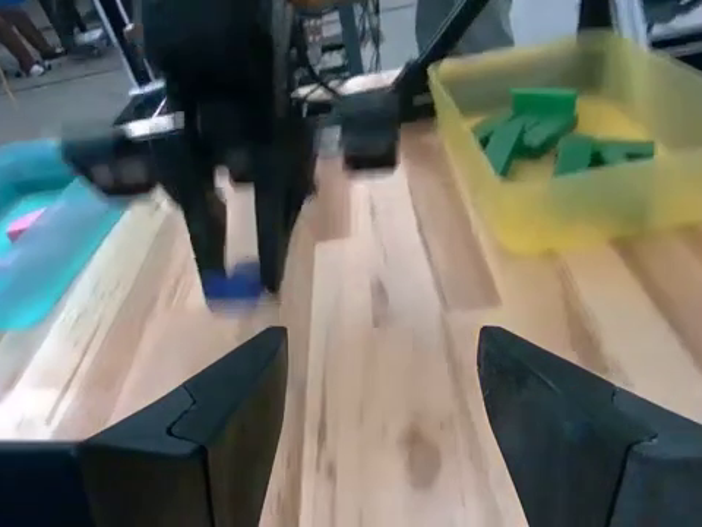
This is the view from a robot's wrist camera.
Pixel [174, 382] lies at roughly 12.5 inches from the camera.
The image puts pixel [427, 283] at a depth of 13.6 inches.
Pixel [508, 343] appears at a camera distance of 3.8 inches.
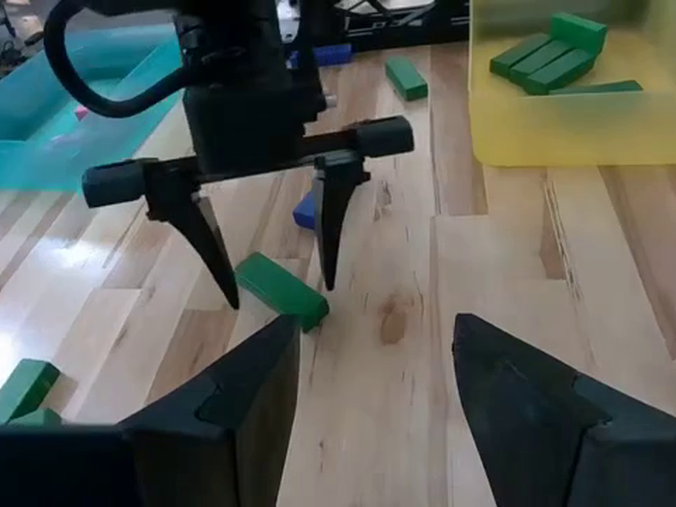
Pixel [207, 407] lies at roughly 2.5 inches from the camera.
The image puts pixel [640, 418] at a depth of 2.4 inches.
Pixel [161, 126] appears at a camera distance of 20.9 inches.
